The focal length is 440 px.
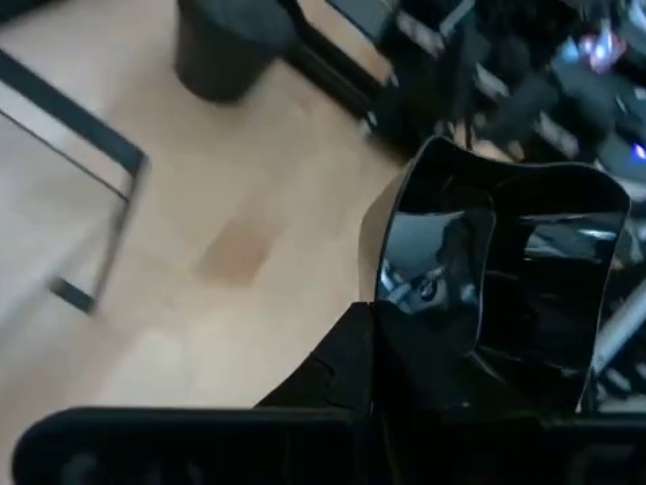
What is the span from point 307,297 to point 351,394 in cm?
33.8

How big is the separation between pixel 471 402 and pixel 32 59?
446 mm

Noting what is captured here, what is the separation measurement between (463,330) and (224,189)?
12.24 inches

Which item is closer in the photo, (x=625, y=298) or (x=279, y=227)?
(x=279, y=227)

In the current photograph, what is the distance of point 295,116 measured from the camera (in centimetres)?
50.4

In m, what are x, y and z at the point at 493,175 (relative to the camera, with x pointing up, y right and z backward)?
(0.021, 0.053, -0.135)

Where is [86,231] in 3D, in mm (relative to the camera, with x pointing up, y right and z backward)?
(5, -95, -176)

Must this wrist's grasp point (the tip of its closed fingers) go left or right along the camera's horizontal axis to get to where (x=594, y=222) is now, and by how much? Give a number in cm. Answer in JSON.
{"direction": "right", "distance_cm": 7.3}

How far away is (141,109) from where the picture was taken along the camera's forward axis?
0.40 metres

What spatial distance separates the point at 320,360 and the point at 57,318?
0.28 m

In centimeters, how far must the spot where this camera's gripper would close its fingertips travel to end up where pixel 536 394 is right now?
6.6

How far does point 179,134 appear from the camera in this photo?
0.41 metres

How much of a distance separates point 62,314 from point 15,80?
0.606 ft

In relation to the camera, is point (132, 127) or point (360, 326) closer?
point (360, 326)

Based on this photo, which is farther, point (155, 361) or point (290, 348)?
point (290, 348)

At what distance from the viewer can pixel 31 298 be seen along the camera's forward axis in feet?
0.95

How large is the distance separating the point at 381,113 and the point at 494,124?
23.8 centimetres

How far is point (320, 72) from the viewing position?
0.55 metres

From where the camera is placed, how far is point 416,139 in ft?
1.84

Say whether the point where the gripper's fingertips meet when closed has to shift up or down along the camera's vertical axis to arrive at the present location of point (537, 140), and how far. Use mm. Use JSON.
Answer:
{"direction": "up", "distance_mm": 101}

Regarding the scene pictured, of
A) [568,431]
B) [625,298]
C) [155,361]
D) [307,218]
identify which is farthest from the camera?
[625,298]

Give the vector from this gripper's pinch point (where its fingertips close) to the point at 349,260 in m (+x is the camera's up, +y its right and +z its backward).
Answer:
(0.002, 0.015, -0.335)

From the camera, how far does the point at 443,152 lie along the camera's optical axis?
0.13 m

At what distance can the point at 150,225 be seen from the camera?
1.162 ft

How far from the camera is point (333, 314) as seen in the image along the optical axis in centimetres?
40.5

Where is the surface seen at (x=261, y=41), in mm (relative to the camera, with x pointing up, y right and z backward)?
(176, -53, -381)

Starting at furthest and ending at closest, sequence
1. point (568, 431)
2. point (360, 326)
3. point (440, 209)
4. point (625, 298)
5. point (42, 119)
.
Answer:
1. point (625, 298)
2. point (42, 119)
3. point (440, 209)
4. point (360, 326)
5. point (568, 431)
